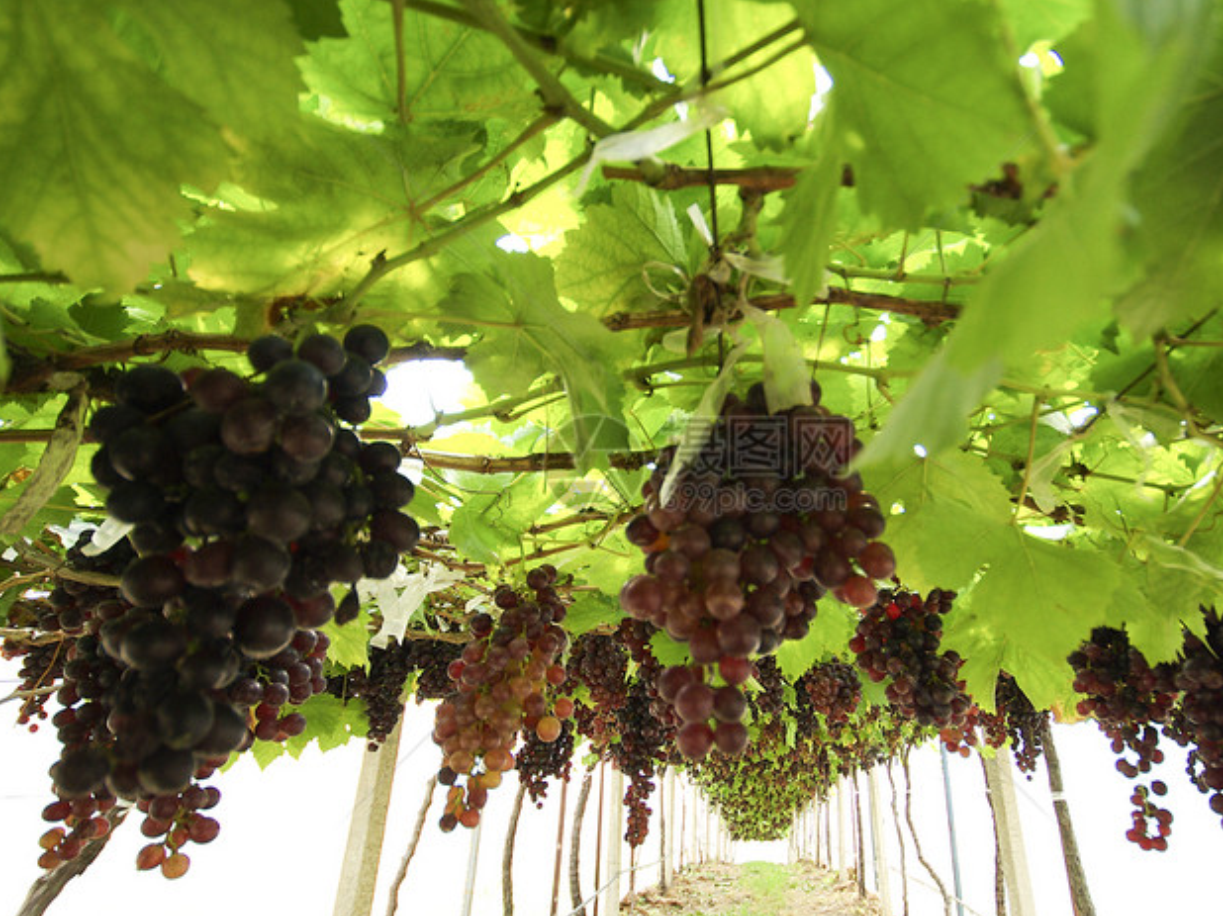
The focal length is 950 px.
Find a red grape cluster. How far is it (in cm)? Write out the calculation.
Pixel: (756, 535)
Edge pixels: (669, 634), (847, 420)
Span in the image = √((847 - 669)² + (634 - 420)²) = 278 px
Physical span ≈ 12.8 cm
Depth = focal length · physical span / span in the image = 950 · 12.8 / 278 = 43.7 cm
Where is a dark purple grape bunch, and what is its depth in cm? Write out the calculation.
Pixel: (250, 499)
Edge pixels: (135, 665), (369, 325)
Span in the image = √((369 - 135)² + (665 - 325)²) = 413 px
Physical span ≈ 16.0 cm
Depth = focal length · physical span / span in the image = 950 · 16.0 / 413 = 36.8 cm
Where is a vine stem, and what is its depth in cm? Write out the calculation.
Pixel: (788, 301)
Edge pixels: (602, 321), (958, 305)
Span in the image = √((958 - 602)² + (321 - 305)²) = 356 px
Physical span ≈ 19.5 cm
Depth = focal length · physical span / span in the image = 950 · 19.5 / 356 = 52.0 cm
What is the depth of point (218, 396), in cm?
35.7
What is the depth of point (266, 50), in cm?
33.3
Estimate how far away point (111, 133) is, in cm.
34.1
